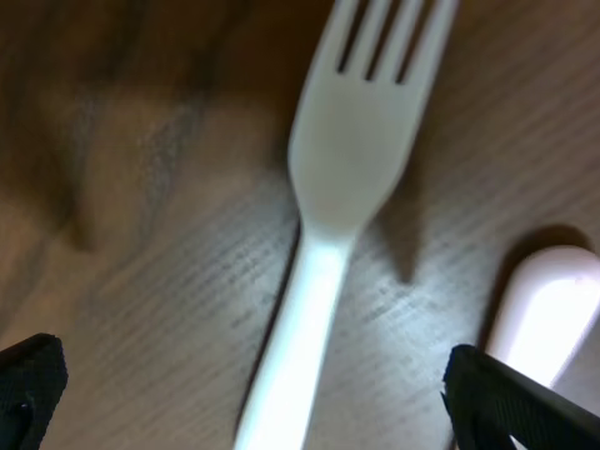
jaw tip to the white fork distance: 6.4cm
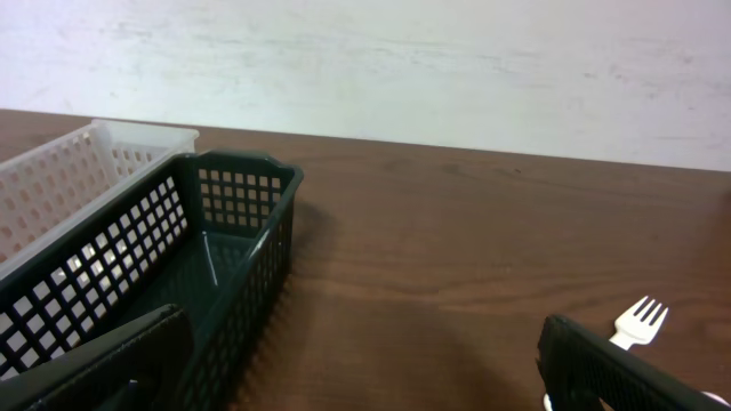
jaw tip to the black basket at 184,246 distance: 32.3cm
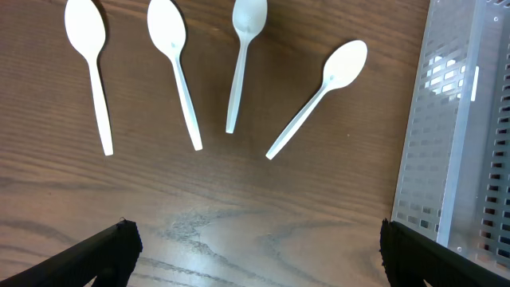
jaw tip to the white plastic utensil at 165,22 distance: 26.6cm
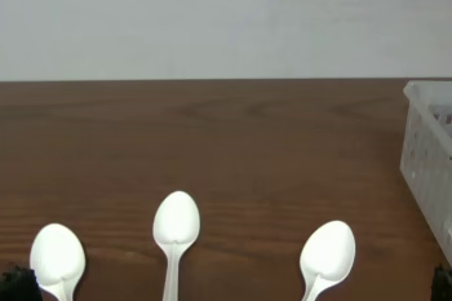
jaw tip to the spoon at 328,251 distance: 23.8cm
